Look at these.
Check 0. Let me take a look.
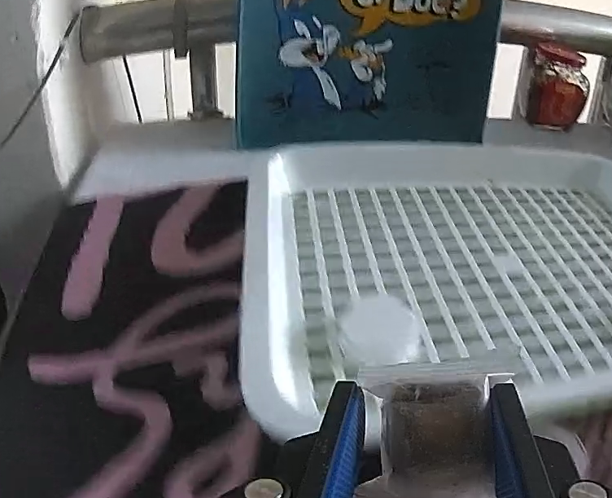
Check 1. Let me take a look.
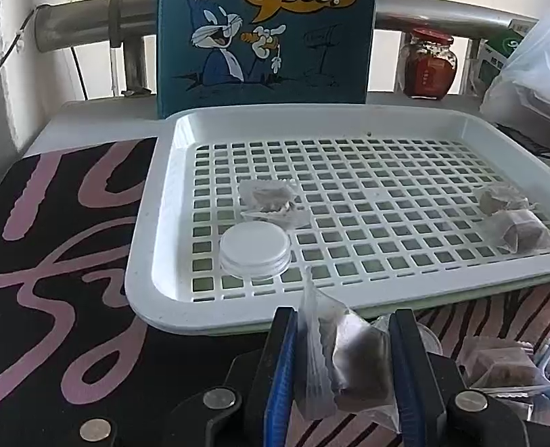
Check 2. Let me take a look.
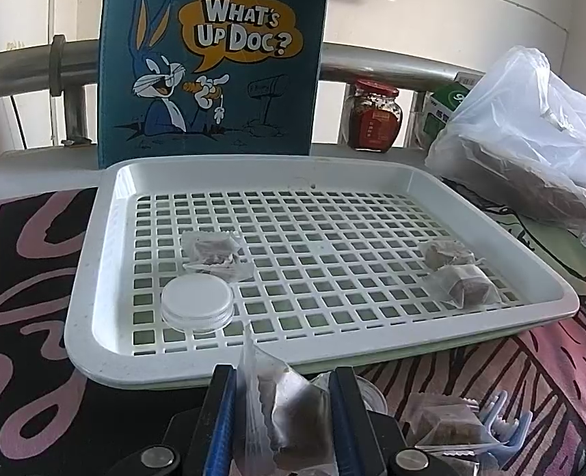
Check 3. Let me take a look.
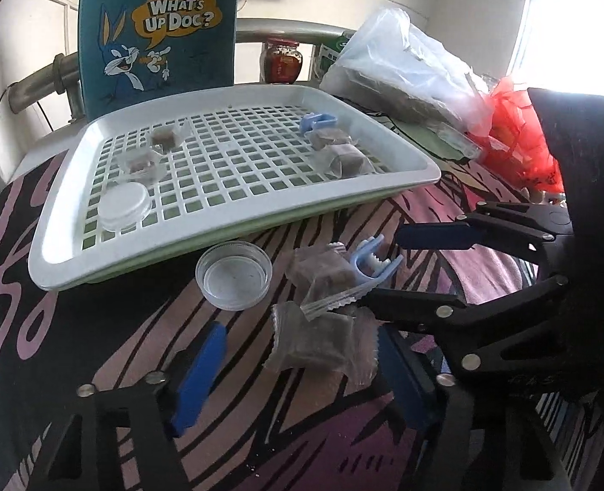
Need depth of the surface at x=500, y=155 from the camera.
about 12.4 in

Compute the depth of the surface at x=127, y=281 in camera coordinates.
about 5.1 in

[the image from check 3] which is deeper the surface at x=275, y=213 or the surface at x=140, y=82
the surface at x=140, y=82

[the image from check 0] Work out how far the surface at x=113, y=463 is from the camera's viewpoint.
about 7.8 in

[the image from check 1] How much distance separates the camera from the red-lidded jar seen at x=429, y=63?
about 20.7 in

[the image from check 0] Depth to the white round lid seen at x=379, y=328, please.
about 9.2 in

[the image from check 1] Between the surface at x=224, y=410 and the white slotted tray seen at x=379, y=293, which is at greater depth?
the white slotted tray seen at x=379, y=293

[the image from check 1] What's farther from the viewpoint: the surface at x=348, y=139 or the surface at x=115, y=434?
the surface at x=348, y=139

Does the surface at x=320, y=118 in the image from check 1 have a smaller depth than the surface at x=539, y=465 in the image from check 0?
no

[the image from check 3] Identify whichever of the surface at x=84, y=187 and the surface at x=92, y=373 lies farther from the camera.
the surface at x=84, y=187

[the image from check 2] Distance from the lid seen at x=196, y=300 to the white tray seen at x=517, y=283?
about 9.3 in

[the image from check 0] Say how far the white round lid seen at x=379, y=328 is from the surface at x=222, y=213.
about 6.7 in

